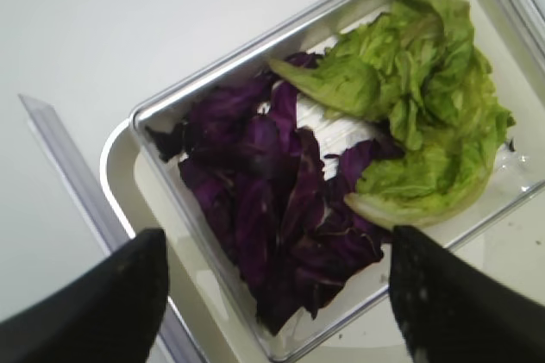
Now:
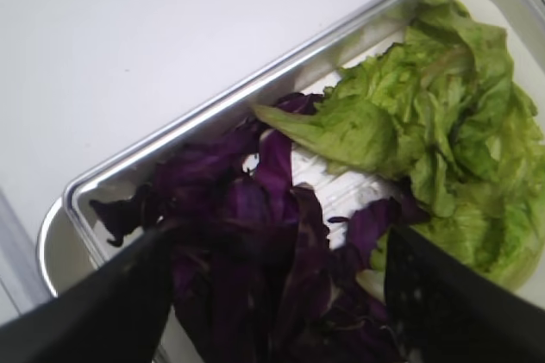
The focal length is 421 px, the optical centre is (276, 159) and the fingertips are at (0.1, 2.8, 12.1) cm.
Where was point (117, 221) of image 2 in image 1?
[164, 144]
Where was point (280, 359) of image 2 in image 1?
[284, 255]
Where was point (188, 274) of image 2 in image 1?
[216, 189]
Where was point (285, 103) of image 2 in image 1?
[293, 59]
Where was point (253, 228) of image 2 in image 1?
[266, 151]
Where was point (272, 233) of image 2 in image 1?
[281, 158]
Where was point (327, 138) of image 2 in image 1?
[325, 88]
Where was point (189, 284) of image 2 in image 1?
[217, 197]
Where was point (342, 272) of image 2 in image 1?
[333, 196]
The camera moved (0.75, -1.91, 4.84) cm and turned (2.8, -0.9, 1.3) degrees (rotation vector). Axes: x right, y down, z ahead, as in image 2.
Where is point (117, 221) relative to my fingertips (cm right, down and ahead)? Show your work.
Same point in image 1: (164, 144)
Lens distortion: small
Without the rotation = (164, 144) rotated by (-2.8, 0.9, -1.3) degrees = (171, 167)
Disparity in x = 171 - 117 = 54 px
Pixels from centre = 171 - 276 = -105 px
Depth = (focal length * move right - pixels from centre * move ahead) / disparity = (421 * 0.75 - (-105) * 4.84) / 54 = (315.75 - (-508.2)) / 54 = 823.95 / 54 = 15.3 cm
Right of the camera = (x - centre x) * depth / focal length = (117 - 276) * 15.3 / 421 = -5.8 cm
Down from the camera = (y - centre y) * depth / focal length = (221 - 159) * 15.3 / 421 = 2.3 cm
Offset = (right, down, depth) - fingertips = (-5.8, 2.3, 15.3) - (0.1, 2.8, 12.1) = (-5.9, -0.5, 3.2) cm
Would the fingertips close on that exact spot? no
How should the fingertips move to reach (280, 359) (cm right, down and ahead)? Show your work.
Same point in image 1: (284, 255)
Lens distortion: small
Without the rotation = (284, 255) rotated by (-2.8, 0.9, -1.3) degrees = (293, 277)
Disparity in y = 277 - 359 = -82 px
Pixels from centre = 277 - 159 = 118 px
Depth = (focal length * move down - pixels from centre * move ahead) / disparity = (421 * (-1.91) - 118 * 4.84) / (-82) = (-804.11 - 571.12) / (-82) = -1375.23 / (-82) = 16.8 cm
Right of the camera = (x - centre x) * depth / focal length = (280 - 276) * 16.8 / 421 = 0.2 cm
Down from the camera = (y - centre y) * depth / focal length = (359 - 159) * 16.8 / 421 = 8.0 cm
Offset = (right, down, depth) - fingertips = (0.2, 8.0, 16.8) - (0.1, 2.8, 12.1) = (0.1, 5.2, 4.7) cm
Would the fingertips close on that exact spot? no
